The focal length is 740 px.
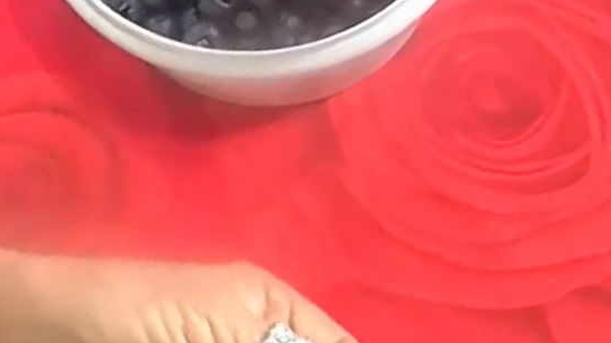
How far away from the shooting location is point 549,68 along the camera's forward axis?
1.046 ft

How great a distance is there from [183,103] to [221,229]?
0.057 m

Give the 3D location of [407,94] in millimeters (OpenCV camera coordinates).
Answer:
(44, -33, 320)

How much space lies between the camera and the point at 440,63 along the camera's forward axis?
12.65 inches

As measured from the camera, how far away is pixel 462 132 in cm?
31.6

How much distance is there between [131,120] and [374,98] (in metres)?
0.106

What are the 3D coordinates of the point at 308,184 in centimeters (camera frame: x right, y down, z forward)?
(0.1, 0.6, 31.5)

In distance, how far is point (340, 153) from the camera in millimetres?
317

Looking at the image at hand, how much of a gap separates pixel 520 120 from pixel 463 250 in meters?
0.061

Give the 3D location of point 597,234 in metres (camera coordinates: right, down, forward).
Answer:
(0.120, 0.026, 0.301)

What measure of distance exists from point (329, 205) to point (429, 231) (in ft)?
0.142

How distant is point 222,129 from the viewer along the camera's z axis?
31.9 cm

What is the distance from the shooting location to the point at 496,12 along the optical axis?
1.063 ft

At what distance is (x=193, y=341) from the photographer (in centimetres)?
21.8

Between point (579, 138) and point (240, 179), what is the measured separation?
145 mm

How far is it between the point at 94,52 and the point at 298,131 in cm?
9.7

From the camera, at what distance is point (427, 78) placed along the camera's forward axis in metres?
0.321

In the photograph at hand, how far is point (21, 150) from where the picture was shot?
1.062 ft
